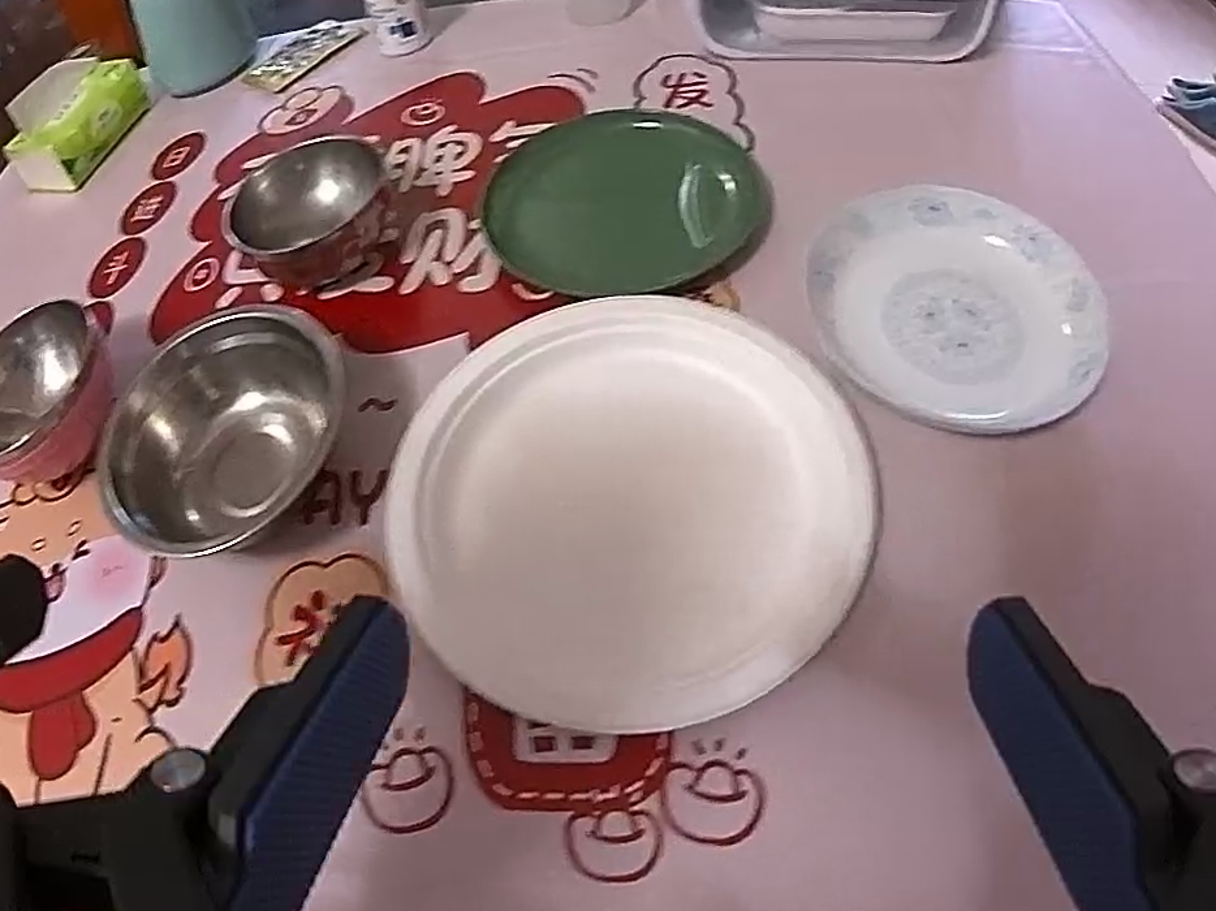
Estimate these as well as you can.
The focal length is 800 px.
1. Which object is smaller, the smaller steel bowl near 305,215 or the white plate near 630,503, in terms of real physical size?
The smaller steel bowl.
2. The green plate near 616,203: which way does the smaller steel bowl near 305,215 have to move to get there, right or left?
Right.
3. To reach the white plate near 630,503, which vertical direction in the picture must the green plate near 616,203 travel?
Down.
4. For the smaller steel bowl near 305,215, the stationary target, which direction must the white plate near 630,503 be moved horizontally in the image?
Left.
